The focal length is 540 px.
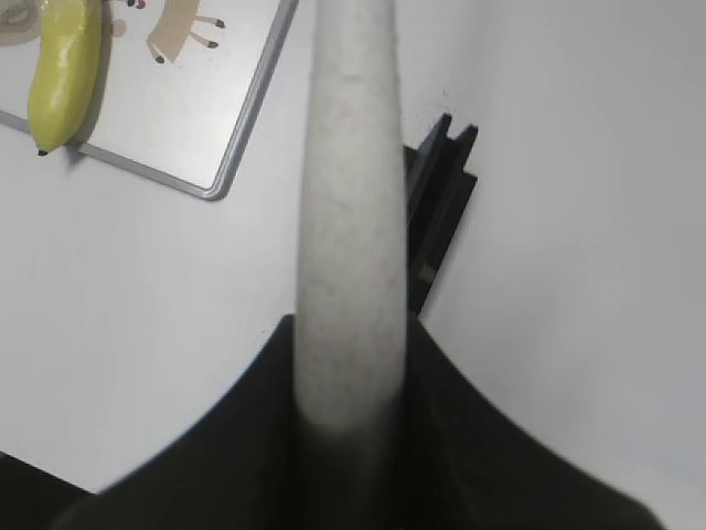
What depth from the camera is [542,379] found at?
398 millimetres

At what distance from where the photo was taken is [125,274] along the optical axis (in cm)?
39.9

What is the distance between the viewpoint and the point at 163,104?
1.289 ft

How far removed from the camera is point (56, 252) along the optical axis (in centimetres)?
39.9

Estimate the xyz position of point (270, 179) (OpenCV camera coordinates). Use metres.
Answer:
(-0.062, -0.048, 0.399)

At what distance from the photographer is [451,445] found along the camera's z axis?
0.070 metres

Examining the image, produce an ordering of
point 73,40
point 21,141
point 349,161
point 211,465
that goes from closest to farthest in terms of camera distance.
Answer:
1. point 211,465
2. point 349,161
3. point 73,40
4. point 21,141

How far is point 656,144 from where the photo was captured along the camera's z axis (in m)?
0.394

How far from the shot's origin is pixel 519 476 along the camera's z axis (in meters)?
0.064

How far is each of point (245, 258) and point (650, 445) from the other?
32.6 centimetres

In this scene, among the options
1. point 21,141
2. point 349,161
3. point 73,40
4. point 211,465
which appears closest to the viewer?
point 211,465

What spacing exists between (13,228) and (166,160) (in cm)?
12.3

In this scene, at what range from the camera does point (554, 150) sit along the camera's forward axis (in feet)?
1.297

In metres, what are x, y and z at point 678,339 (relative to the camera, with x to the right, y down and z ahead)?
(0.235, 0.069, 0.397)

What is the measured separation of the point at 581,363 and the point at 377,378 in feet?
1.159

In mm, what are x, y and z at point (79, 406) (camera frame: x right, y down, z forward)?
(-201, 119, 399)

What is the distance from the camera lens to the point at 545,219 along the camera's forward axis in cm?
39.6

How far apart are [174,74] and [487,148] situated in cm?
23.2

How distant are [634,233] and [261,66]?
0.296 m

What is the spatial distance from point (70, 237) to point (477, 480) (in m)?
0.405

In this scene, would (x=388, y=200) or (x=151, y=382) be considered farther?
(x=151, y=382)

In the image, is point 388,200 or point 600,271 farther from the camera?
point 600,271

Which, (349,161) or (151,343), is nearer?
(349,161)
